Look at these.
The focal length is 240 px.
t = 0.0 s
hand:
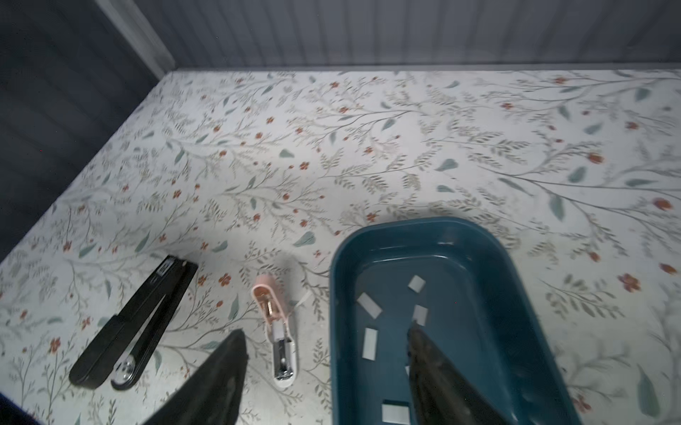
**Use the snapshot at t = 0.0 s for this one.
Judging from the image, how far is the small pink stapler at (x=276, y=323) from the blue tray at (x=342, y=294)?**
approx 0.084 m

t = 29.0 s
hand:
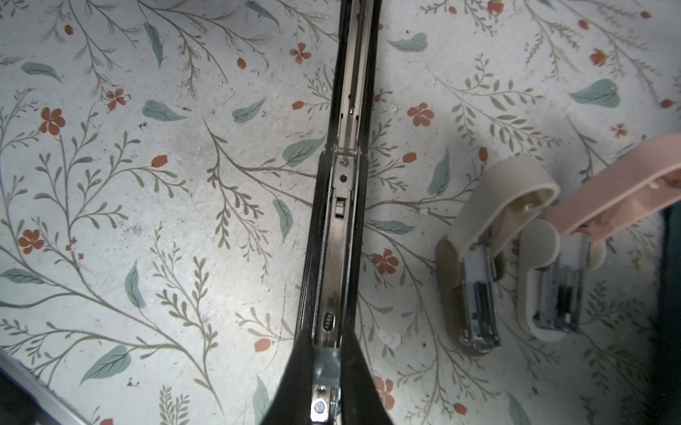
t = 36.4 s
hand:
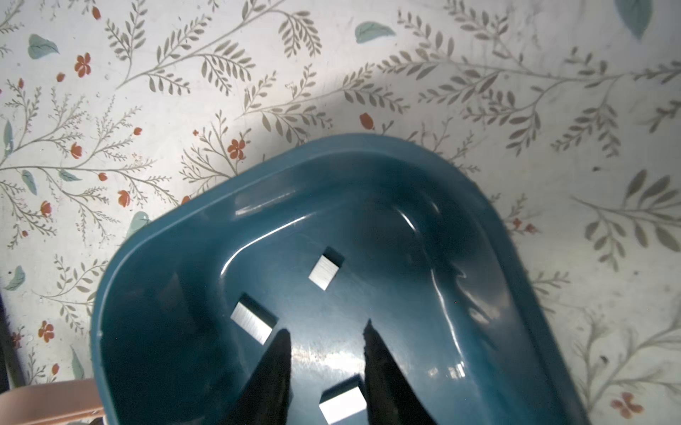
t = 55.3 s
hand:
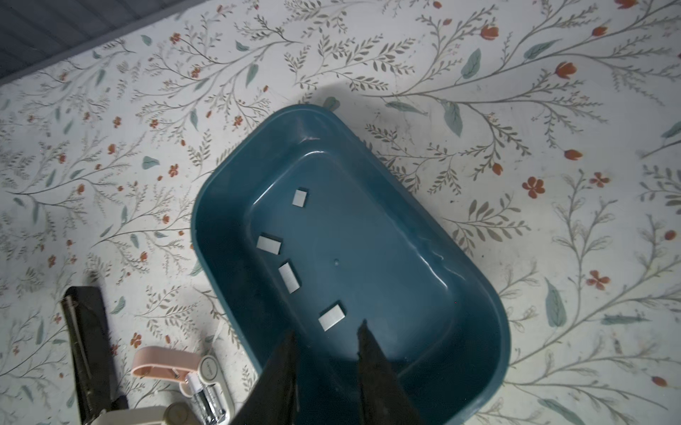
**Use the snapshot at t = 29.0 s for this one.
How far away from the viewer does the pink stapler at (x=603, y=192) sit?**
Its depth is about 0.110 m.

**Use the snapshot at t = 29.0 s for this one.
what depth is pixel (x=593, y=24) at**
Around 0.167 m.

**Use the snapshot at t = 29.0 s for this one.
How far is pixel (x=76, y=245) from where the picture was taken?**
The camera is 0.158 m from pixel (x=76, y=245).

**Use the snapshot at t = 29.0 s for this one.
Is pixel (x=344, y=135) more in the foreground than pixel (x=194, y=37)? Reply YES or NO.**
YES

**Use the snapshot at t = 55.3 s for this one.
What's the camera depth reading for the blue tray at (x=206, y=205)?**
0.223 m.

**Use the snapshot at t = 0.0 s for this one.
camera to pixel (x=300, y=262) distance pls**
The depth is 0.319 m.

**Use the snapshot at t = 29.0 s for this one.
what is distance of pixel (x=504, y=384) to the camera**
Its depth is about 0.146 m.

